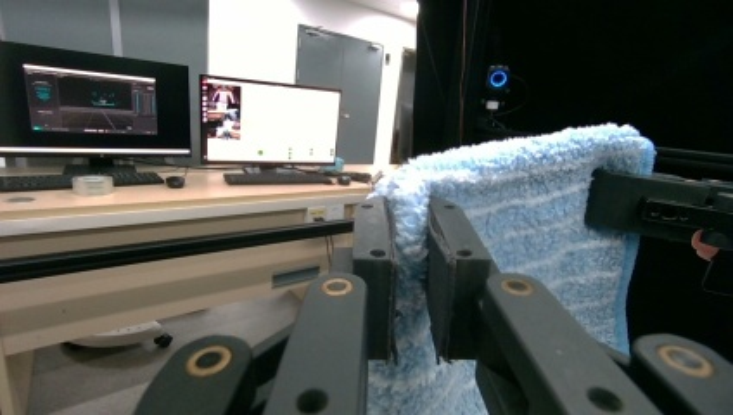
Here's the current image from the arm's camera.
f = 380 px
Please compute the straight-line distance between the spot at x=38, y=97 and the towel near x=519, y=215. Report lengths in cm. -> about 159.9cm
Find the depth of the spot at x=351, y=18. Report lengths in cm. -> about 458.0cm
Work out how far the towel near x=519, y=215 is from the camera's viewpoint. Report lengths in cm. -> about 14.9cm
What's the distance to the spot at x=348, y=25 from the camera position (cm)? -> about 457.1cm
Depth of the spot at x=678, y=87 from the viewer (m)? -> about 0.957m
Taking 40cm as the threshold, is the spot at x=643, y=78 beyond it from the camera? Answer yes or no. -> yes
